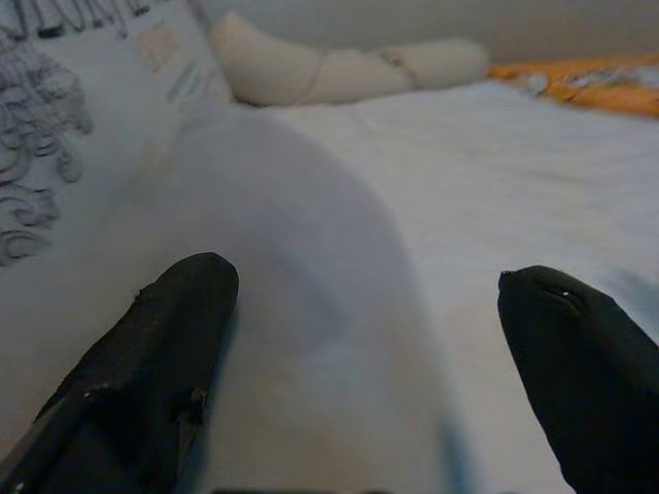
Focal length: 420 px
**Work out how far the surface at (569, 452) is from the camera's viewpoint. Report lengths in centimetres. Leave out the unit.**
7.3

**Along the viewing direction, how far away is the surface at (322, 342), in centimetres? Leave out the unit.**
12.2

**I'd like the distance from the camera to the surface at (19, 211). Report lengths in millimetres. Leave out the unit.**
228

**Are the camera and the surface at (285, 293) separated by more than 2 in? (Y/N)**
Y

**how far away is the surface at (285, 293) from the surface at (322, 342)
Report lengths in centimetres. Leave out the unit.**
1.8

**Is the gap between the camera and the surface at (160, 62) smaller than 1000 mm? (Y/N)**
Y

